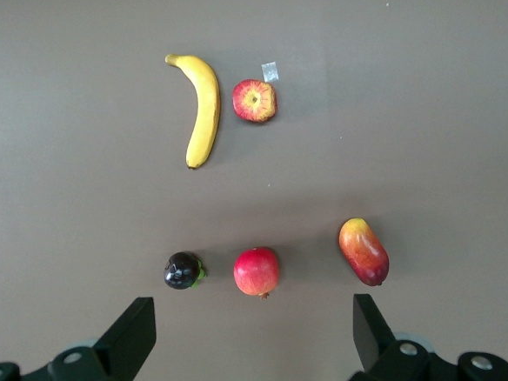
which direction should the robot hand go, and how much, to face the apple near (x=254, y=100) straight on -> 2.6 centimetres left / 14.6 centimetres up.
What's the approach-axis offset to the apple near (x=254, y=100) from the fingertips? -> Roughly 36.3 centimetres.
